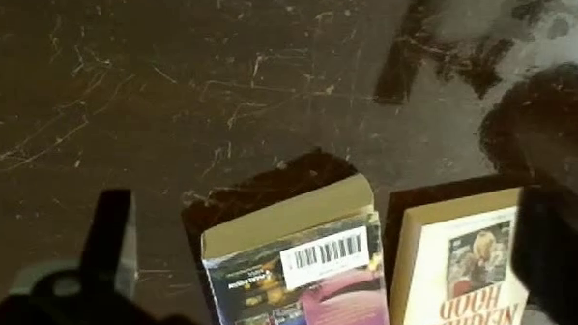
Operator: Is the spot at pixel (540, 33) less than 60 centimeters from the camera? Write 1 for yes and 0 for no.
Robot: 1
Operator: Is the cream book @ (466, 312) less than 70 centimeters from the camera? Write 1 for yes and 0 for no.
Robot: 1
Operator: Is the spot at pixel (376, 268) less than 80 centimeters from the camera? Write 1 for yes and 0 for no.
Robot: 1
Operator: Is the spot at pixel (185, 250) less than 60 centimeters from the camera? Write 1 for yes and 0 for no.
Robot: 1
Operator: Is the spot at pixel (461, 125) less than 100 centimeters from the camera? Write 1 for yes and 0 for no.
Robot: 1
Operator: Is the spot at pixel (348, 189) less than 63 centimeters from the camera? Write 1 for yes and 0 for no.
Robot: 1
